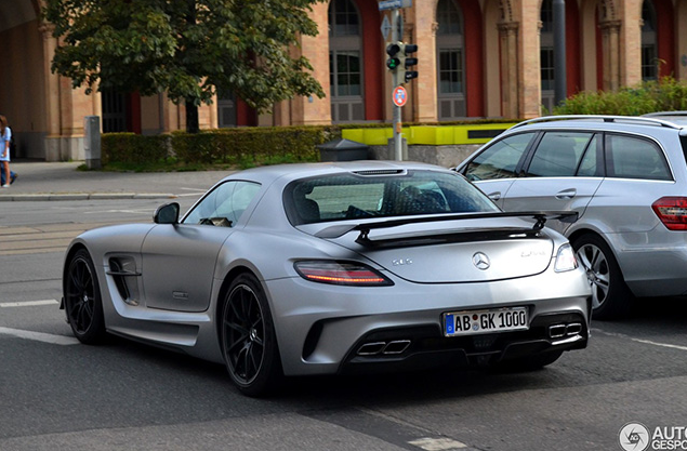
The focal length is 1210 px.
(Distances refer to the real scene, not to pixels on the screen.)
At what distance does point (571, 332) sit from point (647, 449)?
1324mm

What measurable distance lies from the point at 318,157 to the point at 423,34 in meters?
12.5

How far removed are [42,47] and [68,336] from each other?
36.4 metres

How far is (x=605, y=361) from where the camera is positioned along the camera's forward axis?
7.52 metres

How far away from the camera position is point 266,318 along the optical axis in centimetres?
630

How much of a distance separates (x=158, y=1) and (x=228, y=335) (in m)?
28.6

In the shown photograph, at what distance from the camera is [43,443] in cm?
560

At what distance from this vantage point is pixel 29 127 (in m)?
47.0

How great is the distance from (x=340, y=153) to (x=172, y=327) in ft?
84.3

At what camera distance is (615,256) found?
30.2ft

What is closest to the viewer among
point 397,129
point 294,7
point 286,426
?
point 286,426

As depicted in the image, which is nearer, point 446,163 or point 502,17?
point 446,163

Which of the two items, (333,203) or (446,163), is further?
(446,163)

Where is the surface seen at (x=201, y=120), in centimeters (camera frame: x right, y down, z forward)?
(-502, -372, 4304)

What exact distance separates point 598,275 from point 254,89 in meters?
25.4

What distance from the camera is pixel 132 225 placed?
8.16 m

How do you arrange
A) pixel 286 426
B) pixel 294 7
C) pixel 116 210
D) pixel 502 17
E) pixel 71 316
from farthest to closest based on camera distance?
pixel 502 17
pixel 294 7
pixel 116 210
pixel 71 316
pixel 286 426

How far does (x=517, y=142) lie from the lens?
34.8 feet

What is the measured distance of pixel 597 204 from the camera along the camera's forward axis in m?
9.36

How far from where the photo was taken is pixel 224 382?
7044mm

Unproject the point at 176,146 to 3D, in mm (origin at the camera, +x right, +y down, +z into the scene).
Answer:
(-4838, -2293, 35267)

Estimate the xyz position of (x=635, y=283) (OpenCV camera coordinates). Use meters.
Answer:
(2.18, 0.44, 9.06)

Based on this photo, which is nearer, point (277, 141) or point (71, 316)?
point (71, 316)
